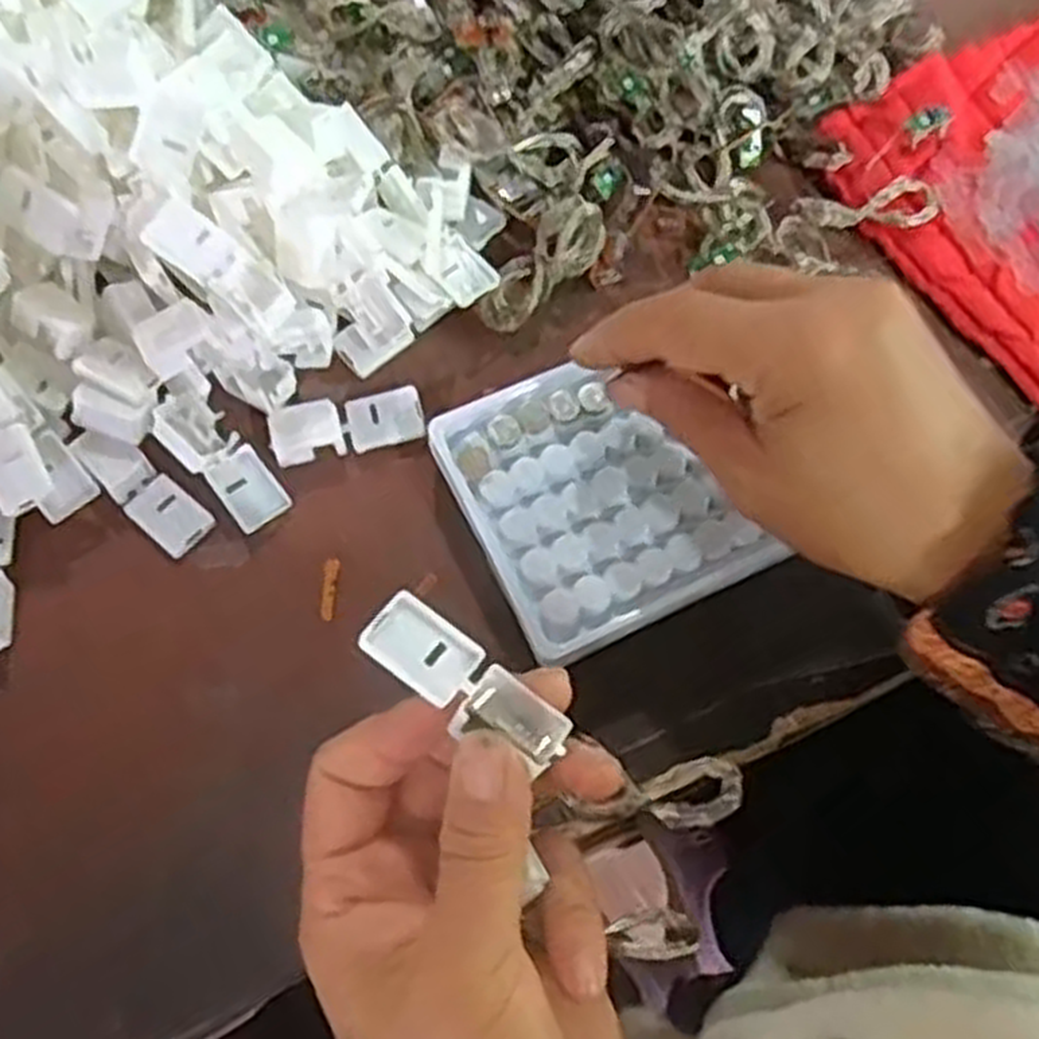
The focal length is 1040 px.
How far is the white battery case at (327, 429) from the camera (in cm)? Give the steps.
Opposite edges: (269, 439), (423, 411)
Actual span ≈ 5.6 cm
Apparent span = √((423 - 269)² + (439 - 411)²) = 157 px
Distance from the camera = focal length × actual span / apparent span = 1040 × 5.6 / 157 = 37.1 cm
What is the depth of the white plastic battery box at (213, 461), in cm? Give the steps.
Opposite edges: (165, 395), (278, 517)
Actual span ≈ 5.9 cm
Apparent span = √((278 - 165)² + (517 - 395)²) = 166 px
Distance from the camera = focal length × actual span / apparent span = 1040 × 5.9 / 166 = 37.0 cm
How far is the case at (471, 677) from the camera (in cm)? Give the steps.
Opposite edges: (374, 615), (555, 762)
Actual span ≈ 5.8 cm
Apparent span = √((555 - 374)² + (762 - 615)²) = 233 px
Distance from the camera = focal length × actual span / apparent span = 1040 × 5.8 / 233 = 25.9 cm
